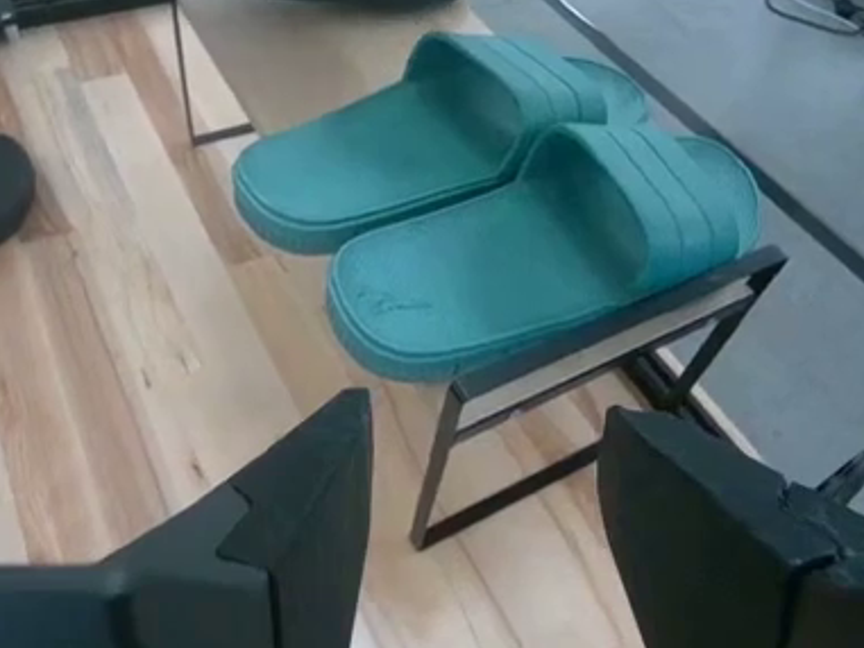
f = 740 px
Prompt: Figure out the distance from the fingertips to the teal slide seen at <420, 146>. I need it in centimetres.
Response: 32.0 cm

